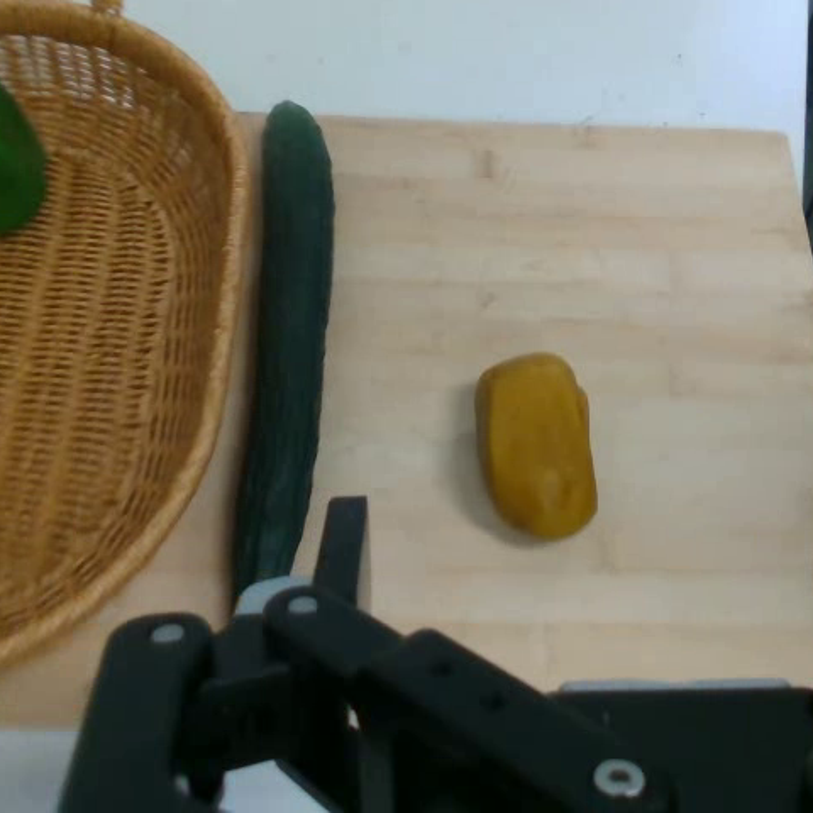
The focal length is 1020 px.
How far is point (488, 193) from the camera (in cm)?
60.9
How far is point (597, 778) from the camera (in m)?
0.094
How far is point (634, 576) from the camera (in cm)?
50.2
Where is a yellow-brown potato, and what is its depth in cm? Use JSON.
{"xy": [529, 398], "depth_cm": 48.9}
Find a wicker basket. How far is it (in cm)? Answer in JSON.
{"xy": [58, 351], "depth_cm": 53.0}
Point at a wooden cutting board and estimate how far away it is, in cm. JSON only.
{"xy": [641, 254], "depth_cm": 59.5}
